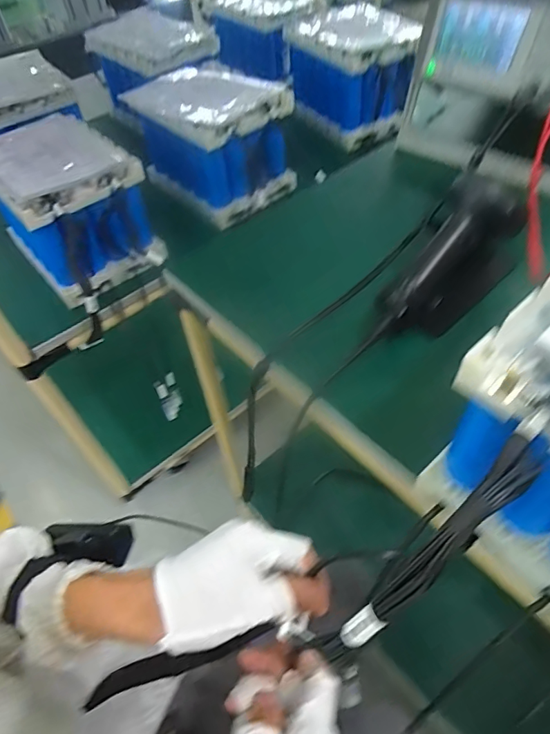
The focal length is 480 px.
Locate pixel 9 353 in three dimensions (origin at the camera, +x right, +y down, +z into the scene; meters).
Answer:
(-0.371, -0.019, 0.667)

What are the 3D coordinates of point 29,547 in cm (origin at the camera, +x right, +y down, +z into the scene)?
(-18.7, 13.8, 36.3)

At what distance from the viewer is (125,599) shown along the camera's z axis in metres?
0.32

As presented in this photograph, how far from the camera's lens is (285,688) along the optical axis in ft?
1.13

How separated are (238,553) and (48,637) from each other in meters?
0.14

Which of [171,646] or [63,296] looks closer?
[171,646]

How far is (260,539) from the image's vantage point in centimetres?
33.2

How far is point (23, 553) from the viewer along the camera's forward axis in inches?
14.12

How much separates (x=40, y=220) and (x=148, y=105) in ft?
1.06

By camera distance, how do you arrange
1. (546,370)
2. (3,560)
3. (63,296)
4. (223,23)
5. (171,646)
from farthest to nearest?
(223,23), (63,296), (3,560), (171,646), (546,370)

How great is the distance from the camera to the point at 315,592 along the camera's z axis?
323 mm

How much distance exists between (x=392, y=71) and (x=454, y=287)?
0.62m

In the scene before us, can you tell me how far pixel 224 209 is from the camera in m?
0.82

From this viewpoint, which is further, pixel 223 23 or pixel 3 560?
pixel 223 23

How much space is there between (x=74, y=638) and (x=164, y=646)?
0.07 metres

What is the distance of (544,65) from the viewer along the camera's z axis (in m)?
0.52

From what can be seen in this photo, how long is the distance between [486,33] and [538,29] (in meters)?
0.05

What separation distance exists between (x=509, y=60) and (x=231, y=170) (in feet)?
1.39

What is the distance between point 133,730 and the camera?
41.0 centimetres

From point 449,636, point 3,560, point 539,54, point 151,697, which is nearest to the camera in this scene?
point 3,560

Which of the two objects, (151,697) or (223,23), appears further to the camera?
(223,23)

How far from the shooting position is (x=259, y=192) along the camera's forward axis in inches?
32.69

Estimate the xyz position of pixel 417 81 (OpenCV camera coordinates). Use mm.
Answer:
(182, -365, 615)
